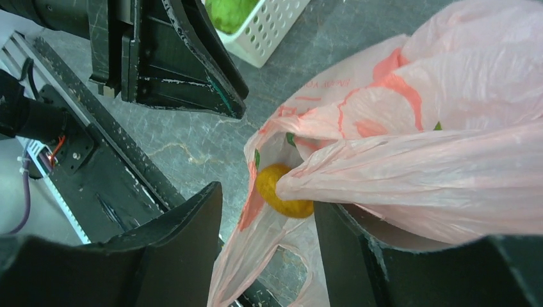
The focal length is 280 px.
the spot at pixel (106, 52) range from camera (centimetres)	16.5
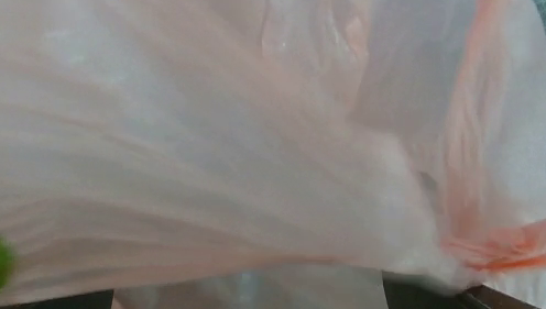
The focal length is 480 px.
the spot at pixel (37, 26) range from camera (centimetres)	16.6
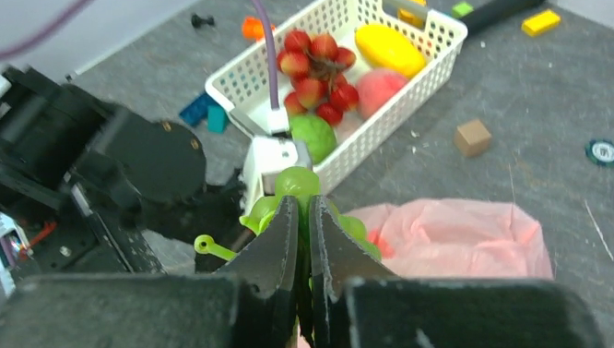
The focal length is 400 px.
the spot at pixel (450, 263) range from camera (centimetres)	36.7
